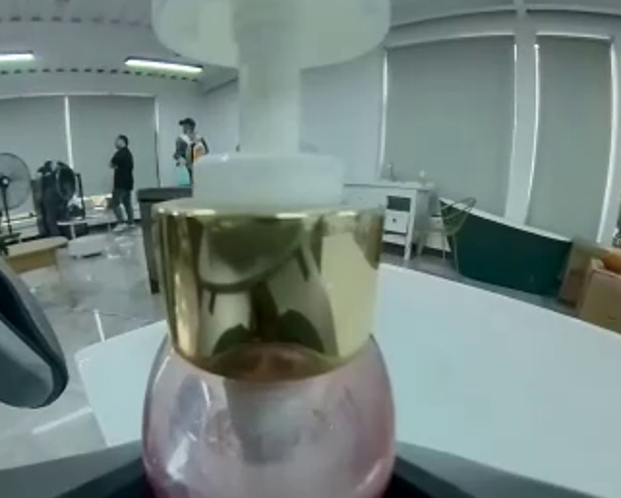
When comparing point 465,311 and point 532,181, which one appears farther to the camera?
point 532,181

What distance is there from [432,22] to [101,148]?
5.326 m

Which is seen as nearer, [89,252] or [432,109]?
[89,252]

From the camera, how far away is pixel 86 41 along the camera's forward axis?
3416 millimetres

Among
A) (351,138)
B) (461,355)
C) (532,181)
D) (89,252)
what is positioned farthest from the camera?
(351,138)

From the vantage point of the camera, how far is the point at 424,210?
3.398m

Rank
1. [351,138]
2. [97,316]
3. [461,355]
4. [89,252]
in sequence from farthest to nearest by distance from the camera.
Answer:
[351,138] → [89,252] → [97,316] → [461,355]

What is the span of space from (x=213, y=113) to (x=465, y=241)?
4781mm

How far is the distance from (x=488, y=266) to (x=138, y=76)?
6.032 metres

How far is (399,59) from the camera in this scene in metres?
3.269

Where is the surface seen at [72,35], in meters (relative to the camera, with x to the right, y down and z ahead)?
(-3.497, -3.405, 3.131)

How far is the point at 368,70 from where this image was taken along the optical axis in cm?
346.0

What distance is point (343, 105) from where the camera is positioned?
12.418 ft

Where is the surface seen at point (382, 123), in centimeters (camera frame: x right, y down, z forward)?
(92.2, -160.3, 360.7)

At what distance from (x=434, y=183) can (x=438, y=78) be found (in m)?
1.232

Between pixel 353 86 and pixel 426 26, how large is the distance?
3.819ft

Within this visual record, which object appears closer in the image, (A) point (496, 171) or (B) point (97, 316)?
(B) point (97, 316)

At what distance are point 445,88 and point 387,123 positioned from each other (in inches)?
31.95

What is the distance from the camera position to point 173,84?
4.854m

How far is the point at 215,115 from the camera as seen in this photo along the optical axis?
5128 mm

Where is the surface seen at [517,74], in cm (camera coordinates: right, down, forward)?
(220.6, -186.5, 259.0)

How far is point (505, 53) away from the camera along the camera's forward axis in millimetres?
2610

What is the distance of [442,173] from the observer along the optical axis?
339.7cm
